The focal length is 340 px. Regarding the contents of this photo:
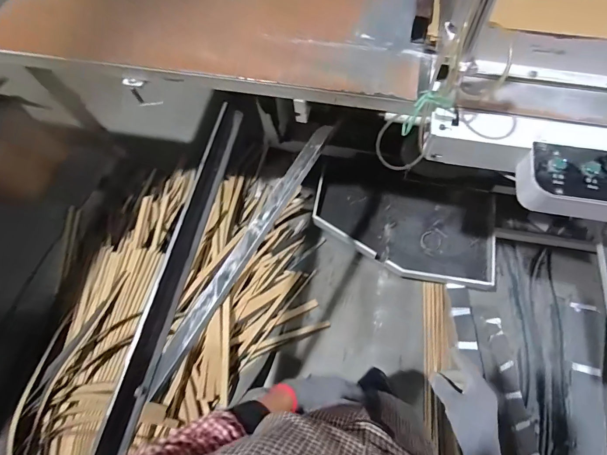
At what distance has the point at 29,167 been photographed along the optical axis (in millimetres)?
1464

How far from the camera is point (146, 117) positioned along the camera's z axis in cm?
167.8

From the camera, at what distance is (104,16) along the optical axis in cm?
149.4

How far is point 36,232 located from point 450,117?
5.580 feet

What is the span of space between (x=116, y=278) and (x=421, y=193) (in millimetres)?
1307

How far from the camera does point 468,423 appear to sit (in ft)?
1.386

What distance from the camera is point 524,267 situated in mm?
1446

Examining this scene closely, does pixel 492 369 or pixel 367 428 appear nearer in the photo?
pixel 367 428

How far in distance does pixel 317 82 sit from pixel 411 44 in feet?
0.917

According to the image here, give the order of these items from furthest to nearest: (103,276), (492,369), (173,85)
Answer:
(173,85) > (103,276) > (492,369)

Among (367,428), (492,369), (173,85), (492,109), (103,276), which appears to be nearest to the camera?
(367,428)

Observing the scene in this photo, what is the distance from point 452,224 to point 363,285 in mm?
483

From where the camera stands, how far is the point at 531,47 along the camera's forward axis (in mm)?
791

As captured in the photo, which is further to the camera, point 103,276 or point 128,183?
point 128,183

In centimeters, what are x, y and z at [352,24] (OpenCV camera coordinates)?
(14.9, -60.3, 100.6)

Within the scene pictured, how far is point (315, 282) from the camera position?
1528 mm

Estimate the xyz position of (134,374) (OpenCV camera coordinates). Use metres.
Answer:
(-0.358, 0.316, 0.778)

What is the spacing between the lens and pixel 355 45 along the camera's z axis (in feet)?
2.960

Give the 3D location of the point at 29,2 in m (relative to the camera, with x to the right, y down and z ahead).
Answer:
(-0.906, -0.753, 1.246)

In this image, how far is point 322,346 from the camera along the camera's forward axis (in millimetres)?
1424

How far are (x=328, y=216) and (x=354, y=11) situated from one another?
0.787 m

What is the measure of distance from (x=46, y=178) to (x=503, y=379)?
2018mm

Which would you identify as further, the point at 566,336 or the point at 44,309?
the point at 44,309
